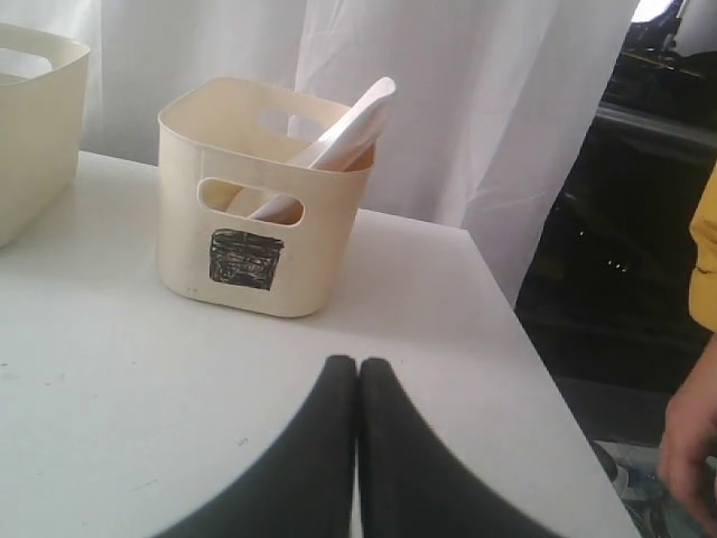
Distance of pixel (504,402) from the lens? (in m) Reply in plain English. 0.446 meters or so.
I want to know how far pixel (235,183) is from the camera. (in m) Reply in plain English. Approximately 0.396 meters.
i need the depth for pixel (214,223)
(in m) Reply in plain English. Its depth is about 0.417 meters.
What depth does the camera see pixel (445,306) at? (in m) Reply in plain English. The camera is 0.565 meters from pixel (445,306).
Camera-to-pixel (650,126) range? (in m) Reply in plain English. 1.419 meters from the camera.
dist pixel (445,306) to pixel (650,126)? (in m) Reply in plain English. Close to 1.137 meters.
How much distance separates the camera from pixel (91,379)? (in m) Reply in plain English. Maybe 0.367 meters.
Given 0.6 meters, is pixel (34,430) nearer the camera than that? yes
